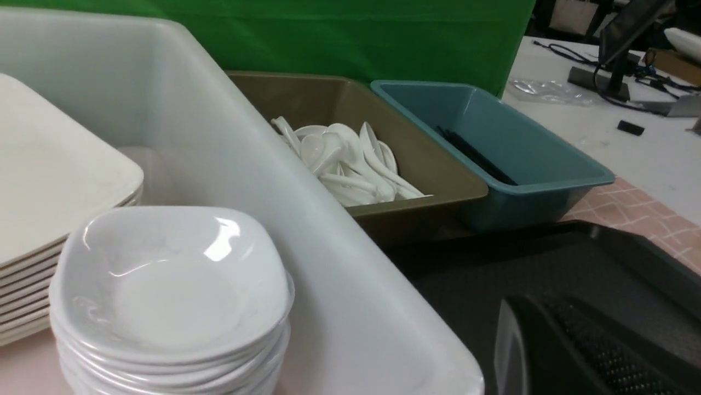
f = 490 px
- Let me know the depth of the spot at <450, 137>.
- Approximately 81.7 cm
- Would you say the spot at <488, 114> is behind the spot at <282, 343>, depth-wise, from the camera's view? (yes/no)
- Yes
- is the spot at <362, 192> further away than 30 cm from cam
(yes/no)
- Yes
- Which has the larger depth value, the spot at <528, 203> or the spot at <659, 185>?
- The spot at <659, 185>
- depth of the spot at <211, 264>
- Approximately 32.8 cm
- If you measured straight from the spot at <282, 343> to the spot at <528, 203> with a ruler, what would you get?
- Approximately 38.3 cm
